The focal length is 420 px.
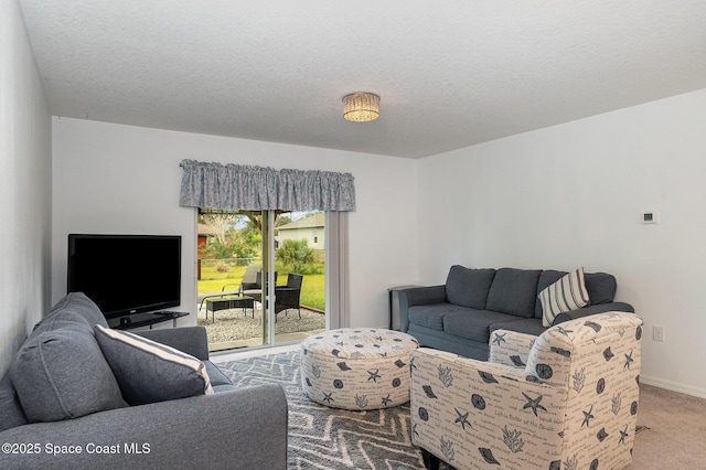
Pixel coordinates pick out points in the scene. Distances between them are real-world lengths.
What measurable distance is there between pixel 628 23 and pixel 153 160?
4.19m

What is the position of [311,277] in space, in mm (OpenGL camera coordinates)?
(-539, -553, -5512)

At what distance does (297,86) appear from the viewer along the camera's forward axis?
10.6 ft

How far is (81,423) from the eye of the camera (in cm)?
135

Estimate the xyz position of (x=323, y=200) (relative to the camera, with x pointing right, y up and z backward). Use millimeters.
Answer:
(-371, 441, -5367)

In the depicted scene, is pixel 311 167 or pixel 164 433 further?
pixel 311 167

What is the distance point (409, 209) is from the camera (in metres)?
6.19

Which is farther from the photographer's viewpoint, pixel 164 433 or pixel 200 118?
pixel 200 118

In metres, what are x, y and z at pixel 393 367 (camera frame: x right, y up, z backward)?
(0.30, -0.99, -3.15)

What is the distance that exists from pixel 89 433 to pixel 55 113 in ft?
12.0

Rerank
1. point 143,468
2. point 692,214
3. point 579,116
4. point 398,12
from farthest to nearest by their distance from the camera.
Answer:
point 579,116
point 692,214
point 398,12
point 143,468

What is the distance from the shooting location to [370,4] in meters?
2.13

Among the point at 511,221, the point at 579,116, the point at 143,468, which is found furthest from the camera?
the point at 511,221

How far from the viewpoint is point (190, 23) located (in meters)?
2.31

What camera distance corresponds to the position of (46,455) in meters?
1.23

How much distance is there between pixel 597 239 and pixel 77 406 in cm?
427

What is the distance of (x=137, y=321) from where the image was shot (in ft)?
12.5

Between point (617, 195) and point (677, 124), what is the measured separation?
0.74 meters

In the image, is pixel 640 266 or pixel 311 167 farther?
pixel 311 167

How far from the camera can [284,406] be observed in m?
1.59

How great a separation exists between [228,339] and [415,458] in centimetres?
316

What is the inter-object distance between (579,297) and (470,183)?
2.19 metres

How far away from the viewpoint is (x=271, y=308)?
516 centimetres
